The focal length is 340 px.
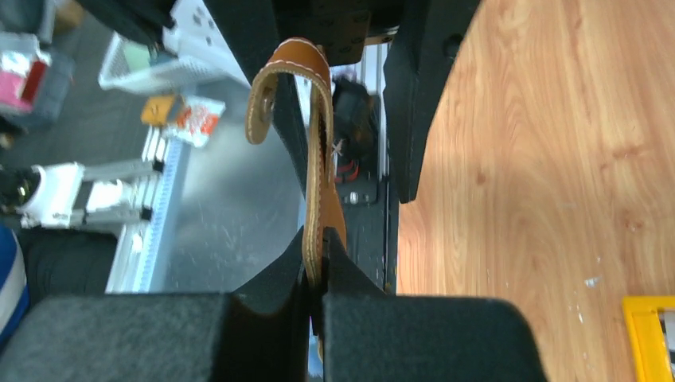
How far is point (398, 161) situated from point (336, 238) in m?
0.063

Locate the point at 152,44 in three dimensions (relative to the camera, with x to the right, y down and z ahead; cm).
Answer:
(-19.3, -15.3, 36.1)

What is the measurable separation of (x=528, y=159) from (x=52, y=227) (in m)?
1.016

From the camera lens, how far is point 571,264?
1.308 ft

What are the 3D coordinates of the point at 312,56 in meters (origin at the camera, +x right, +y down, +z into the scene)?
(-0.006, -0.039, 0.102)

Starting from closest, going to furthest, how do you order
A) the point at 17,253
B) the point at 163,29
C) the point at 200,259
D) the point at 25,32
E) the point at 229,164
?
the point at 163,29 → the point at 25,32 → the point at 200,259 → the point at 229,164 → the point at 17,253

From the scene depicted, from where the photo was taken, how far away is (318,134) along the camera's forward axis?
0.353 ft

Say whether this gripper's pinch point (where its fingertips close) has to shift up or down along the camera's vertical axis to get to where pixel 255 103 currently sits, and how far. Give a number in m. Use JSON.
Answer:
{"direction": "up", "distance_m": 0.046}

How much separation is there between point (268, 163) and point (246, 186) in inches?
2.38

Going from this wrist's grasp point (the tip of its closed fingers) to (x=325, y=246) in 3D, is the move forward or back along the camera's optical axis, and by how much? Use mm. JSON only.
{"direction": "back", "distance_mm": 35}

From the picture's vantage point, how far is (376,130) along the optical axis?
0.556 metres

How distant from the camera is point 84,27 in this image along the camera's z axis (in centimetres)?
326.5

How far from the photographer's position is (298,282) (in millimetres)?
88

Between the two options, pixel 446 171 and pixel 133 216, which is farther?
pixel 133 216

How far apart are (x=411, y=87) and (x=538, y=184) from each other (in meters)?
0.384

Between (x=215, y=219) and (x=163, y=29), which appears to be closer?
(x=163, y=29)

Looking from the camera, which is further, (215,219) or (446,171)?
(215,219)

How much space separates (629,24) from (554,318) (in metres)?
0.407

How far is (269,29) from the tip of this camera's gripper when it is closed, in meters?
0.082

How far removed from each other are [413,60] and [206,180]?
2.062 feet

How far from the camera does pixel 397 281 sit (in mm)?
474

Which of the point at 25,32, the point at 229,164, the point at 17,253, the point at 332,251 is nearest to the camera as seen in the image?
the point at 332,251

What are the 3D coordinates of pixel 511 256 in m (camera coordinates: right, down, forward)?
(0.222, 0.085, 0.426)

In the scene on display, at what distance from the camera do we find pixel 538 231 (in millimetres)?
424

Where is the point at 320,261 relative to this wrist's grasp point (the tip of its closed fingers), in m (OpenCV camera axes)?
(0.002, 0.001, -0.050)

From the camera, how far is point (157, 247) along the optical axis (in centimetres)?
68.5

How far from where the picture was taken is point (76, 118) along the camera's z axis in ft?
8.956
